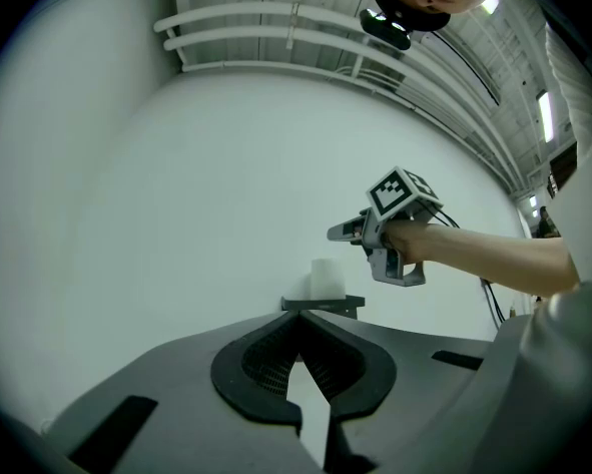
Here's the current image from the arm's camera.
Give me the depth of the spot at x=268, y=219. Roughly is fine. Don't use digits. seventeen inches
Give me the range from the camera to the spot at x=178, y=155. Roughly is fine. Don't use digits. seventeen inches
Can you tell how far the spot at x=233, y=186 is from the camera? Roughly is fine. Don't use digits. seventeen inches
